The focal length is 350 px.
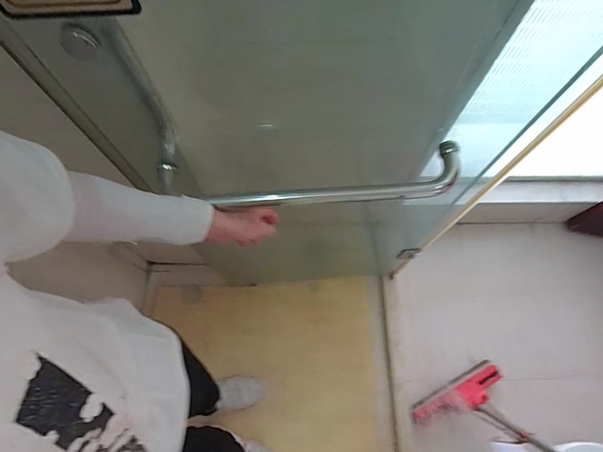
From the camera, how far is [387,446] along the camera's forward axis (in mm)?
1045

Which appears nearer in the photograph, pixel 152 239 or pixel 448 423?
pixel 152 239

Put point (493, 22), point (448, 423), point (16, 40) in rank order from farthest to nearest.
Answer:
point (448, 423) > point (493, 22) > point (16, 40)

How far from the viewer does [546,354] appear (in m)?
1.079

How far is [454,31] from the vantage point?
0.554 metres

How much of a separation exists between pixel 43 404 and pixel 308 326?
1078 mm

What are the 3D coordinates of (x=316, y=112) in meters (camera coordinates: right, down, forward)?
(0.032, -0.255, 0.791)

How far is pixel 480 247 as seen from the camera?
128.4cm

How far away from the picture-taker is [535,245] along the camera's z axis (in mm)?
1210

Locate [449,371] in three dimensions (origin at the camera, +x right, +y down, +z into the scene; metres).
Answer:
(0.481, 0.473, 1.155)

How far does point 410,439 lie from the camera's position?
1.037 meters

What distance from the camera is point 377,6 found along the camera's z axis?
1.601ft

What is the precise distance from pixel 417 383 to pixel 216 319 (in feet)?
2.291

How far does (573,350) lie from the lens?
1.045 m

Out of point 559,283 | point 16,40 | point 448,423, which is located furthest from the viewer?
point 559,283

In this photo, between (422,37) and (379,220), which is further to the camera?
(379,220)

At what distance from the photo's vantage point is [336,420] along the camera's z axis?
3.591 feet

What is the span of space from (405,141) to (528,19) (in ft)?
1.053

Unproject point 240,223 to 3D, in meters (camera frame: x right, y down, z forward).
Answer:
(-0.085, -0.004, 0.495)

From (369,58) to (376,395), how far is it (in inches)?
37.99

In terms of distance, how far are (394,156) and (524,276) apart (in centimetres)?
68.8

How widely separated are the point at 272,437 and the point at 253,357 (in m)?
0.240

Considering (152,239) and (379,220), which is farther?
(379,220)
